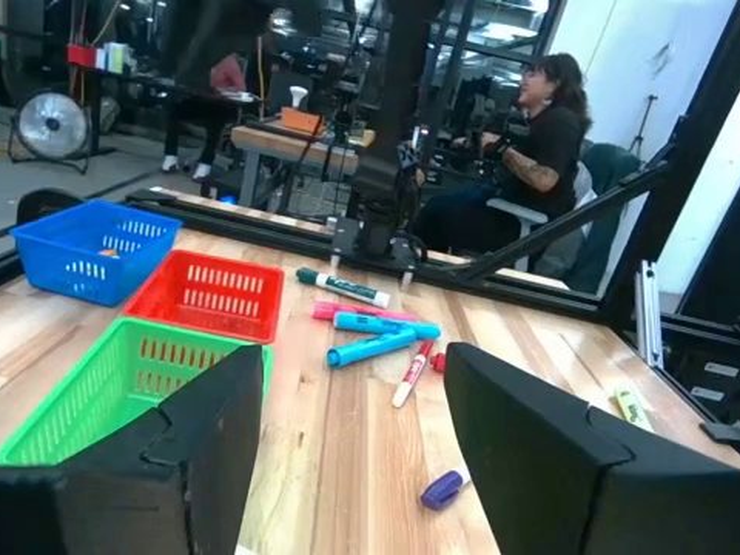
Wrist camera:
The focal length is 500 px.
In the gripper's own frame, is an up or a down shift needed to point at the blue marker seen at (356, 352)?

Down.

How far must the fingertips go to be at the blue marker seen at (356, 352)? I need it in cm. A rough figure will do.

37 centimetres.

